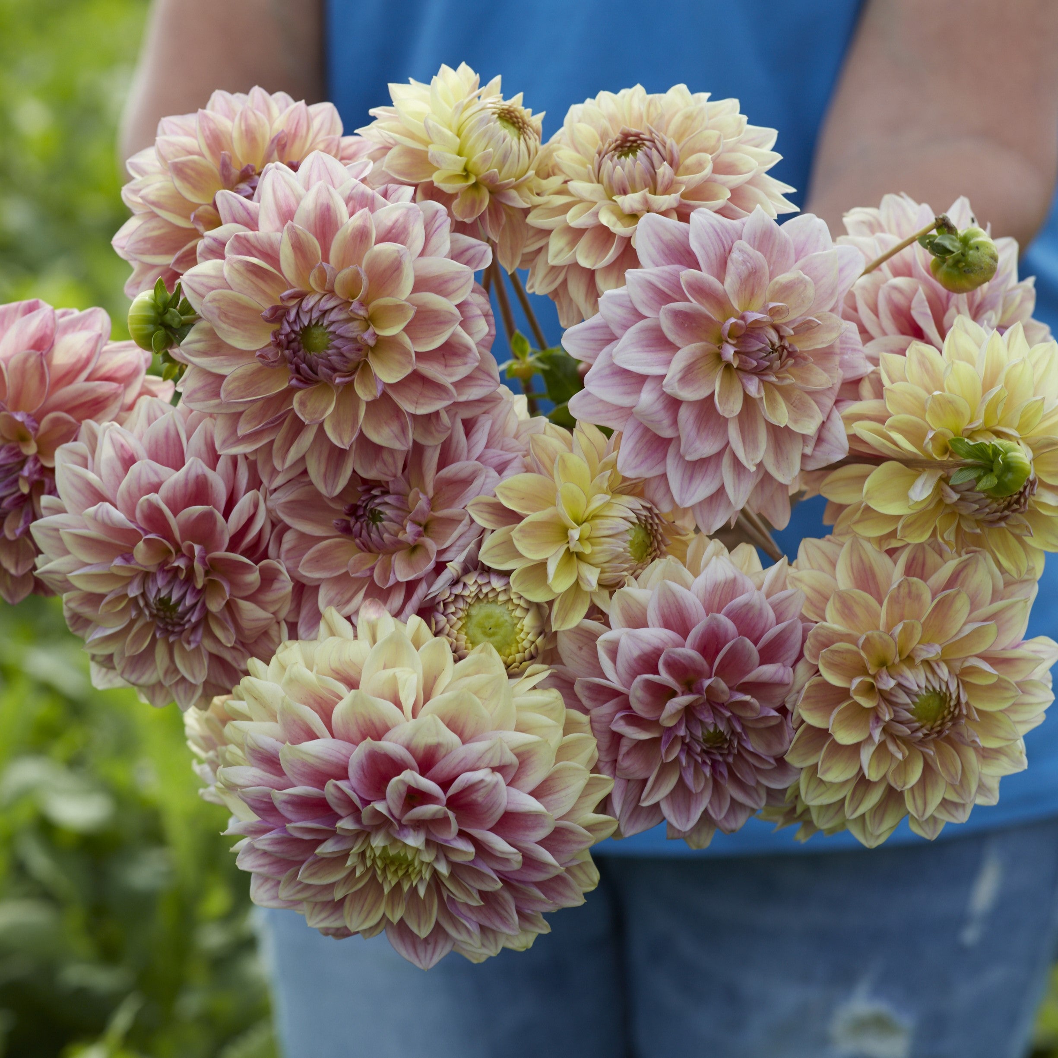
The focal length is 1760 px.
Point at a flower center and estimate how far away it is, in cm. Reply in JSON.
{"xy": [316, 339], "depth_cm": 60.6}
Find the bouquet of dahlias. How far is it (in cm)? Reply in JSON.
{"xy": [548, 525], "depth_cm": 60.4}
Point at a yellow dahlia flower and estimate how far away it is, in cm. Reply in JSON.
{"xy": [637, 184], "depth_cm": 63.0}
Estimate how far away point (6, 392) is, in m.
0.66
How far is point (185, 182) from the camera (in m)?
0.65
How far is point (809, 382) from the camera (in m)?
0.61
